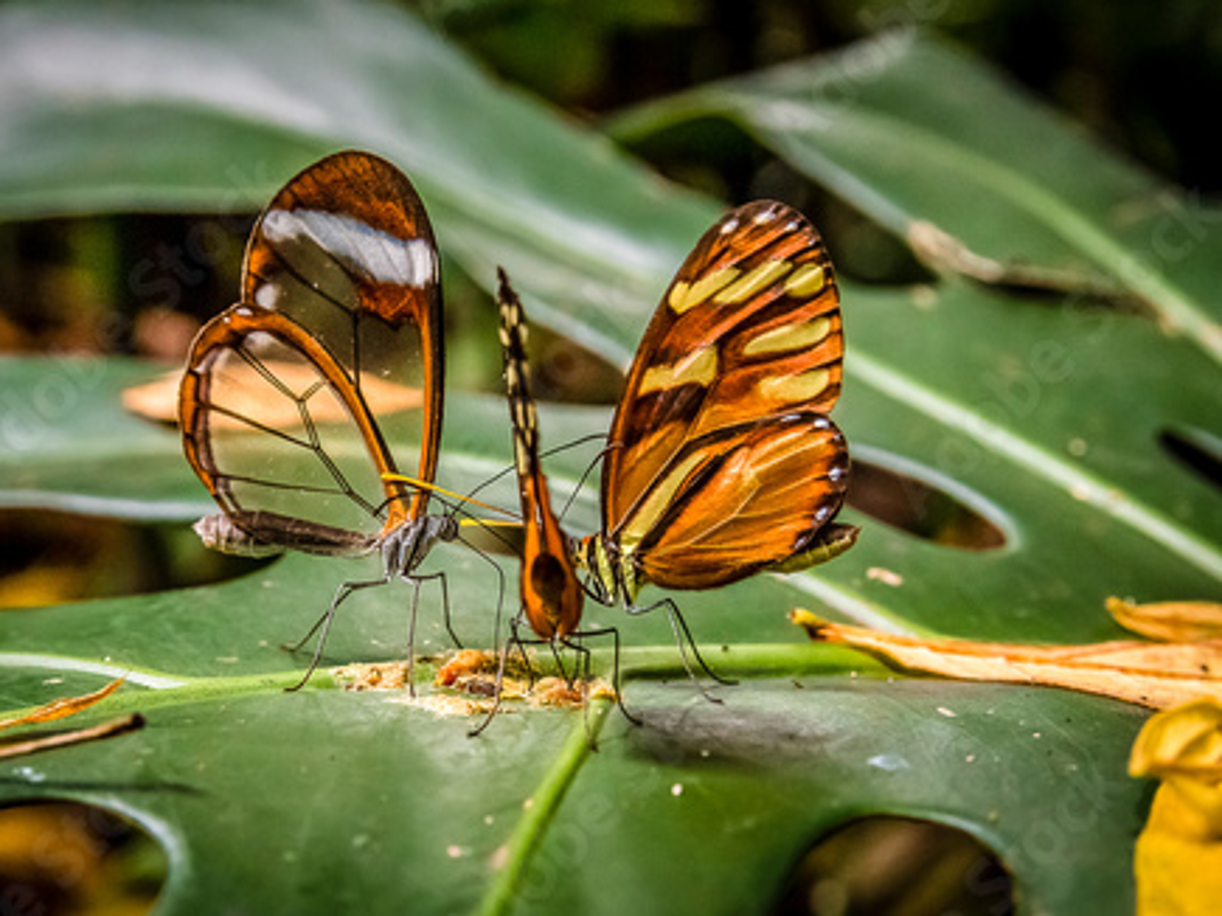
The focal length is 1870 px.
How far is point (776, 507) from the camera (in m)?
0.130
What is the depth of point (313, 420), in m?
0.143
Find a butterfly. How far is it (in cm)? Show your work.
Location: (327, 377)
Endpoints: (310, 670), (344, 153)
Size in the image = sqrt((344 - 310)^2 + (670 - 153)^2) = 518 px
Physical size: about 3.8 cm
Distance = focal length * physical size / size in the image = 1870 * 3.8 / 518 = 13.7 cm
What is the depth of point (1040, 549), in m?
0.154
